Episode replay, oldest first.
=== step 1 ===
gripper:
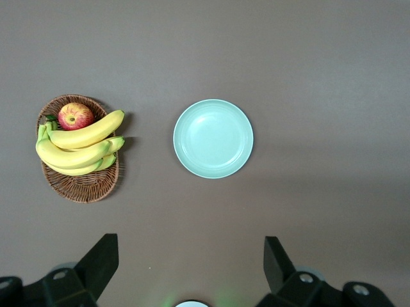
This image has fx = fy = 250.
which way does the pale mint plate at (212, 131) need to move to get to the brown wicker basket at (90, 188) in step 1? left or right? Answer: left
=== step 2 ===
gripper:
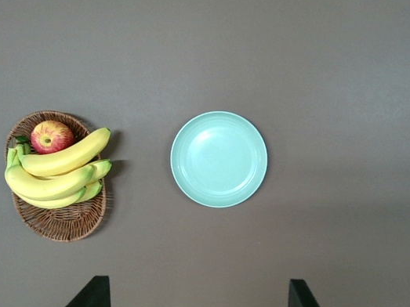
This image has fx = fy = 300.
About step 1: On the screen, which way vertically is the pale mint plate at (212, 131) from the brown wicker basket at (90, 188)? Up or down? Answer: up
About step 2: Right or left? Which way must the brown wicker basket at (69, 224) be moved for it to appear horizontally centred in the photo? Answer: right
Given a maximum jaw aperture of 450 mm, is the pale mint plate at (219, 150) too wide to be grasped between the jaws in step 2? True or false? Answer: false
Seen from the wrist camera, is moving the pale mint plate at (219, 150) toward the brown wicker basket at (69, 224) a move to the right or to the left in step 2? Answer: left
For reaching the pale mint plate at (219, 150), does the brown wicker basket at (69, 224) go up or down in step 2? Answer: up
